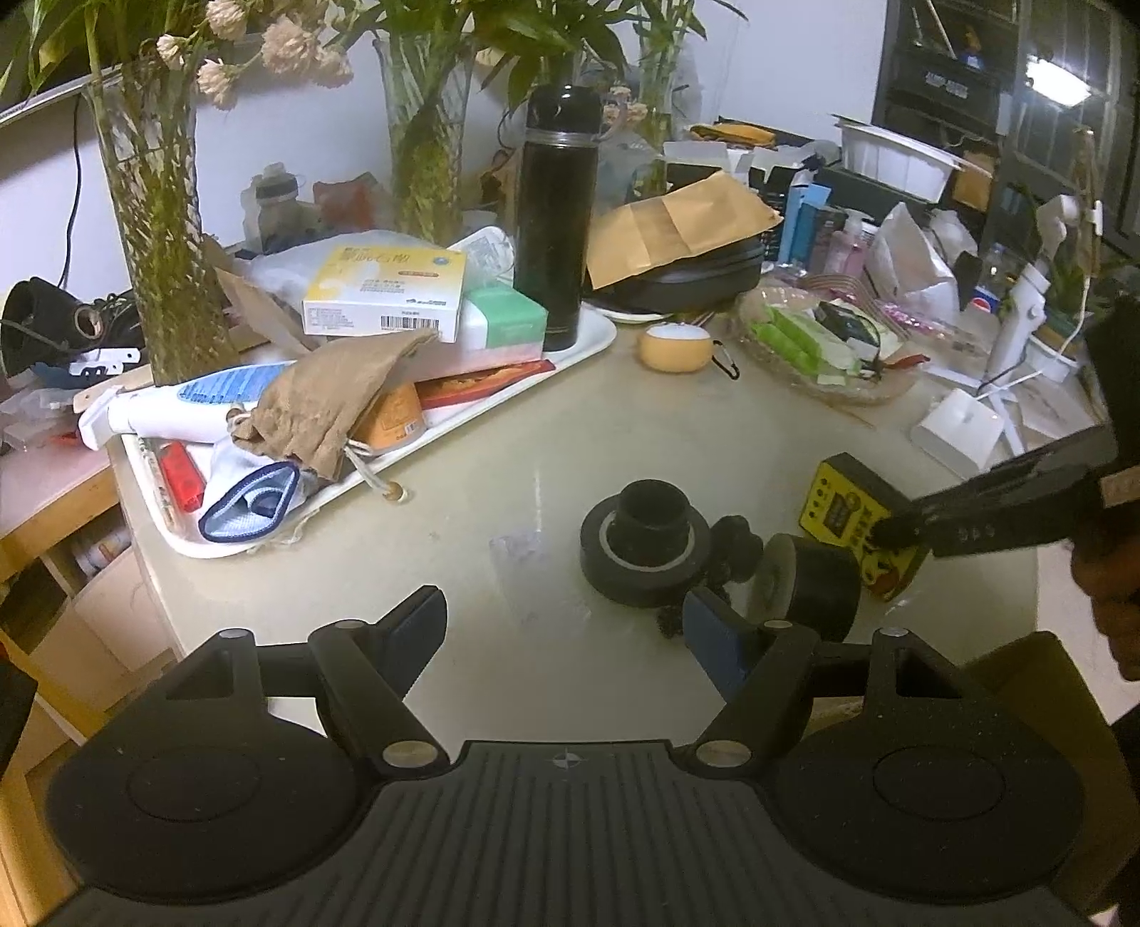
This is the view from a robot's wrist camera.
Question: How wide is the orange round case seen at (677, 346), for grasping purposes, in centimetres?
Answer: 4.6 cm.

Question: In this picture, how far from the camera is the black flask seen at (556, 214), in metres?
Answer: 0.404 m.

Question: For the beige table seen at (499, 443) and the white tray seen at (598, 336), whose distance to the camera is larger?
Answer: The white tray.

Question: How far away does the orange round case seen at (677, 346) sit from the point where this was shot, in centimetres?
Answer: 45.2 cm.

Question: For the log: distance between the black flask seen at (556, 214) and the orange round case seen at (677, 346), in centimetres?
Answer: 15.5 cm.

